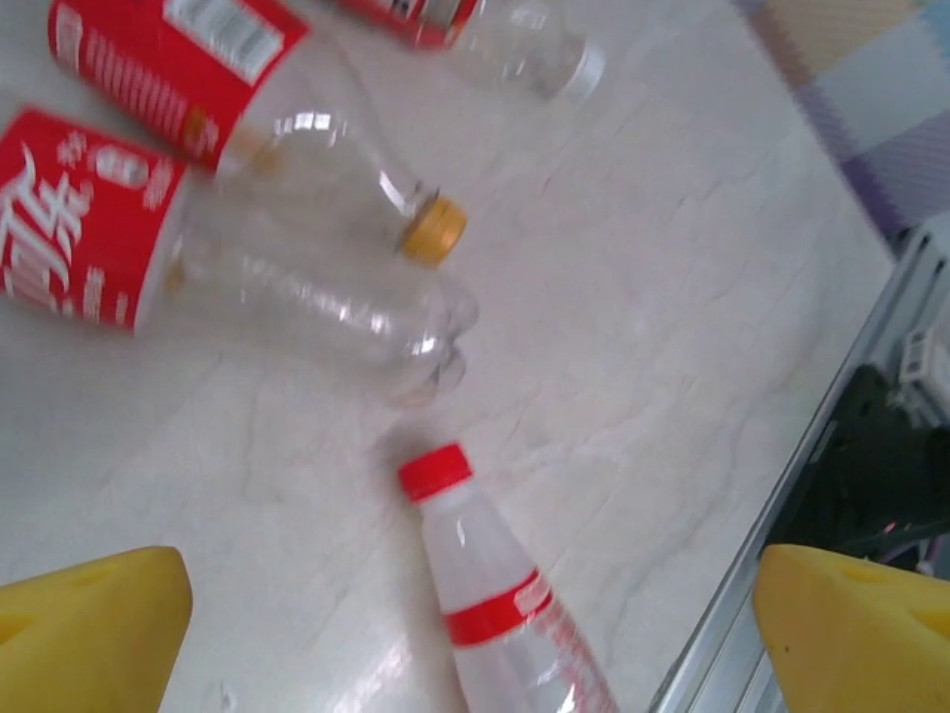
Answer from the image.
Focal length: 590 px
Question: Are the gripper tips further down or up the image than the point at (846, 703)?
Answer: Up

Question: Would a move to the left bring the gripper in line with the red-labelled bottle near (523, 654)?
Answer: Nope

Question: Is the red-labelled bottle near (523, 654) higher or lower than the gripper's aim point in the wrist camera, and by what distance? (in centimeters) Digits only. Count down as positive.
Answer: +12.5

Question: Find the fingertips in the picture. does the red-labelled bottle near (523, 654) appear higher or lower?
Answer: Lower

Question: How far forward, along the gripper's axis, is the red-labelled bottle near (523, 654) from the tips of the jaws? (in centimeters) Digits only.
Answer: 8.0

